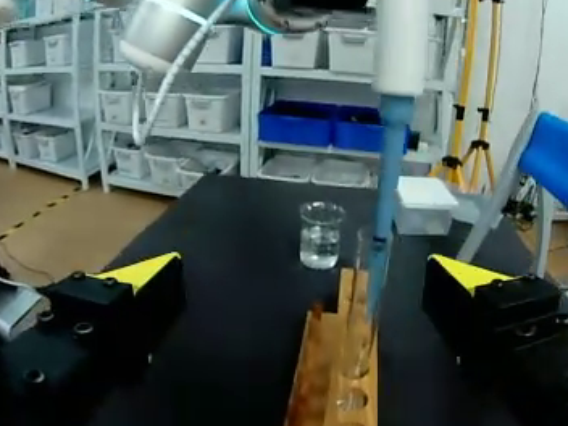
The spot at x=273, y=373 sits 330 mm from the camera.
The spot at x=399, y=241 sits 568 mm from the camera.
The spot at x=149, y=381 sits 302 mm from the camera.
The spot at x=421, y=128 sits 2217 mm from the camera.
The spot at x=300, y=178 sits 2104 mm from the camera.
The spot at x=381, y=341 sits 368 mm from the camera.
